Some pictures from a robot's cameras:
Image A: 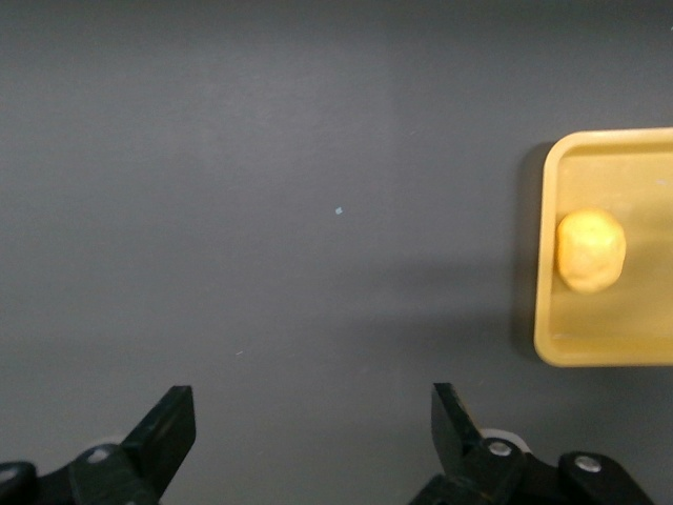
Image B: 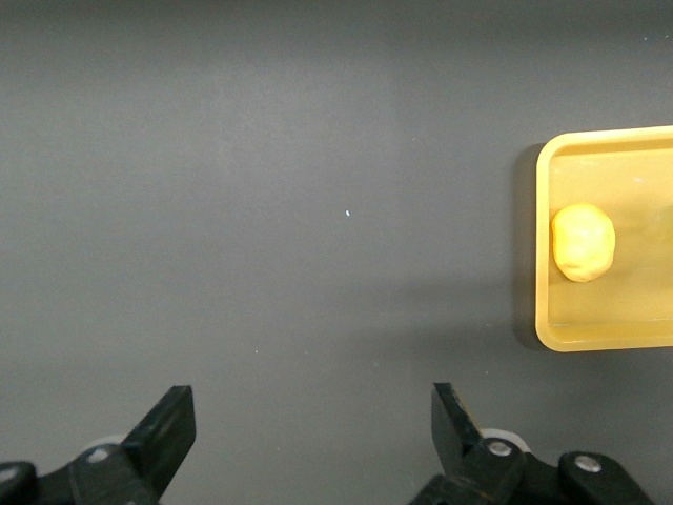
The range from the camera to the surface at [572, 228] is 46.2 cm.
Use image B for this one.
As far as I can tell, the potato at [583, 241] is 45.8 cm from the camera.
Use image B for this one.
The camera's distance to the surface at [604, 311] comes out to 51.9 cm.
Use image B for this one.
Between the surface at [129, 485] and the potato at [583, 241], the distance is 49.5 cm.
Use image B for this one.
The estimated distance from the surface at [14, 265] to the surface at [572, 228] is 70.3 cm.
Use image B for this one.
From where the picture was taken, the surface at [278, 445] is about 56.4 cm away.
